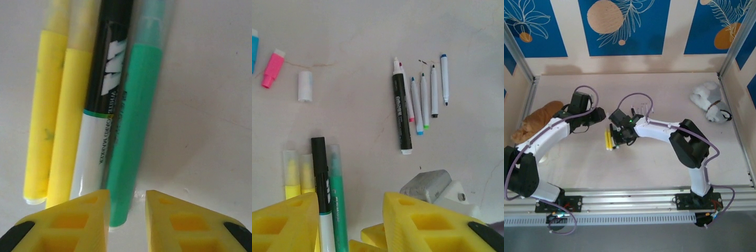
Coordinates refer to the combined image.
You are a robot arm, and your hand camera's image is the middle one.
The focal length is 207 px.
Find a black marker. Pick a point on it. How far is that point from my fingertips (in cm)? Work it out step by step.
Where the fingertips would meet: pixel (350, 202), depth ≈ 9.4 cm
Black marker: pixel (401, 113), depth ≈ 28.8 cm
Forward = object depth - fingertip depth = 28.8 - 9.4 = 19.4 cm
Right of the fingertips ≈ 7.5 cm
Down from the fingertips ≈ -5.2 cm
Distance = √(forward² + right² + down²) = √(19.4² + 7.5² + (-5.2)²) = 21.4 cm
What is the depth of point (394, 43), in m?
0.305
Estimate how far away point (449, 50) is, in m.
0.372
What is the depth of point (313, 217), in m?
0.084
